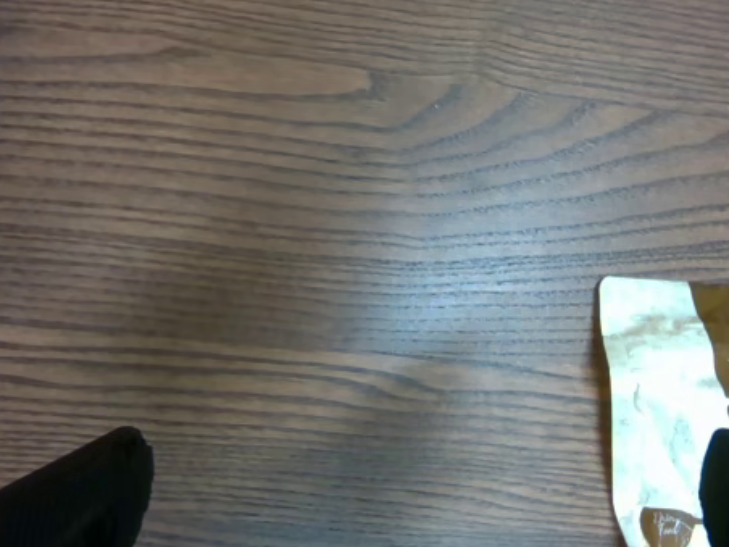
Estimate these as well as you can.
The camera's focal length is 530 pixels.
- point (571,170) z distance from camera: 23 centimeters.
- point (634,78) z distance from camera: 23 centimeters.
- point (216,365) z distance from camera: 22 centimeters.
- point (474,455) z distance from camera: 22 centimeters.
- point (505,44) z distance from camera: 23 centimeters.
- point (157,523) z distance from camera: 22 centimeters.
